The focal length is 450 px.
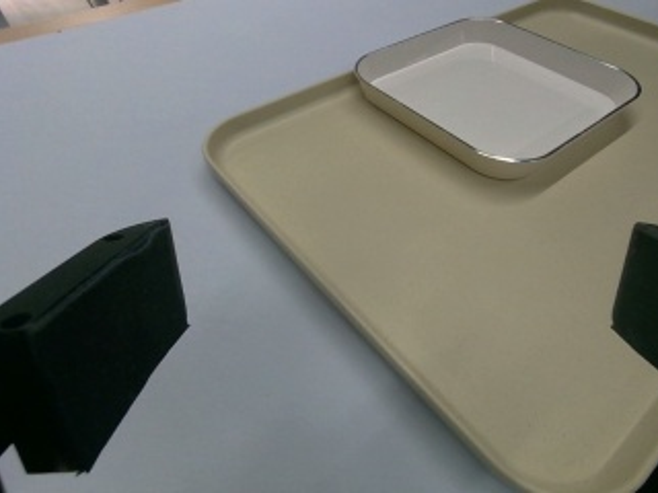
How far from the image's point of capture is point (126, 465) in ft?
0.519

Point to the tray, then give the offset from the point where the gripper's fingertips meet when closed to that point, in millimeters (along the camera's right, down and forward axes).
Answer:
(426, 268), offset (26, 8, 97)

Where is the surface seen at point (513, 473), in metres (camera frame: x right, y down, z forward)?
(0.060, 0.074, 0.140)

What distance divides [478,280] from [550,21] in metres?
0.312

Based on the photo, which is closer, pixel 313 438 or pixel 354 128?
pixel 313 438

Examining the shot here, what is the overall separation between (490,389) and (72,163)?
0.261 metres

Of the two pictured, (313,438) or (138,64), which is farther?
(138,64)

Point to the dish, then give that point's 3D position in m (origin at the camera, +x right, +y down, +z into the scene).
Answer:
(498, 97), at (0.119, -0.104, 0.302)

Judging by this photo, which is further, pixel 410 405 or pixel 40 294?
pixel 410 405

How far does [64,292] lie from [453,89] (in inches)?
11.81

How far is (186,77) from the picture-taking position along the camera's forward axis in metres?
0.344

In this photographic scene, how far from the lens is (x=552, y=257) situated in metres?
0.208

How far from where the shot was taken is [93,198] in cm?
25.5

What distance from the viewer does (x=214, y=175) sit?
0.264 meters

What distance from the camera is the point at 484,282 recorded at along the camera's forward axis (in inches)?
7.87

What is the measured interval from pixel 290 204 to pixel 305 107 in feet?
0.297

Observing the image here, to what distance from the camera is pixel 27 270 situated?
0.222 meters

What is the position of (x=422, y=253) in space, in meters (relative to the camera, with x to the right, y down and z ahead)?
(0.046, 0.004, 0.213)

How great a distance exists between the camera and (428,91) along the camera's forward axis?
309 millimetres
